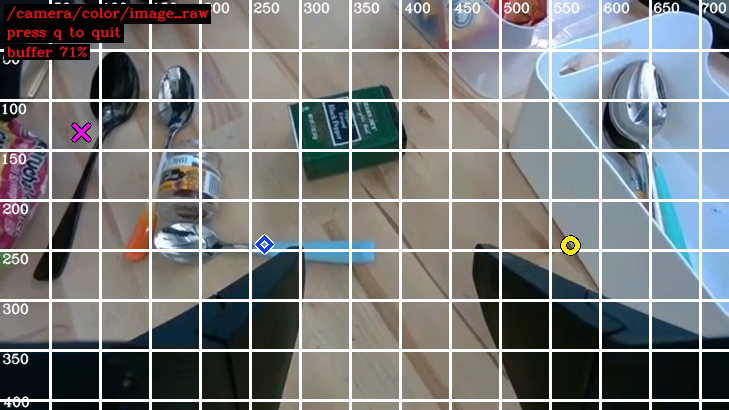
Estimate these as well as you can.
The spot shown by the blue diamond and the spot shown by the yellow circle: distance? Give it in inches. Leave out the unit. 9
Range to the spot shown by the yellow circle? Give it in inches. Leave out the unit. 10
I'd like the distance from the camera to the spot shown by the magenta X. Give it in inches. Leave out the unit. 13
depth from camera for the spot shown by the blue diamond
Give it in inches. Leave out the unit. 10
